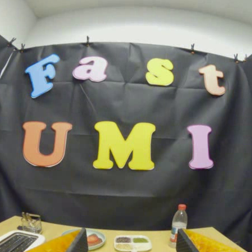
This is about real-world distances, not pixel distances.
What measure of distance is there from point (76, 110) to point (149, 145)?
0.514m

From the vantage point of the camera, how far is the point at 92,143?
1059 mm

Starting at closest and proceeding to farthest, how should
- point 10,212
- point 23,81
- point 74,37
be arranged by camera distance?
point 10,212 → point 23,81 → point 74,37

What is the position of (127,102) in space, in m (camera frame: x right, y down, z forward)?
(0.009, -0.172, 1.138)

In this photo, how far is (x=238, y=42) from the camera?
1.337 m

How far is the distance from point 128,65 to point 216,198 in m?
1.172

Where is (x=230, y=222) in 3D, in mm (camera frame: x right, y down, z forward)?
(679, 700, 879)

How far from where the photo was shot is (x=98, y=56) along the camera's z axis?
124.7 centimetres

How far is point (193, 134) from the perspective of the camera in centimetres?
107.2

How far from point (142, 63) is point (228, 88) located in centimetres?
65.4

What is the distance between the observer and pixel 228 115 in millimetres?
1096

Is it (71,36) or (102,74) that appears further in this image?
(71,36)

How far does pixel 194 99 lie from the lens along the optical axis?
1.146m

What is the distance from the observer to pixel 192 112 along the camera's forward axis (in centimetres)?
112.4

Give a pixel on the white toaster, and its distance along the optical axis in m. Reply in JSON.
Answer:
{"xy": [12, 243], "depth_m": 0.290}

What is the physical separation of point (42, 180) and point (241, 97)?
58.11 inches

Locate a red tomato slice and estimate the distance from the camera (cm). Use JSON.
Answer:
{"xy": [93, 239], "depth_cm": 62.4}

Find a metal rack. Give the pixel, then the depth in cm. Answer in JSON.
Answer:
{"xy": [31, 222], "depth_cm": 60.2}

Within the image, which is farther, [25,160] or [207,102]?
[207,102]

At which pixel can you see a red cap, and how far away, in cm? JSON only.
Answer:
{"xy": [182, 207], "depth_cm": 62.6}

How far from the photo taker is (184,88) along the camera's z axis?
117.5 cm
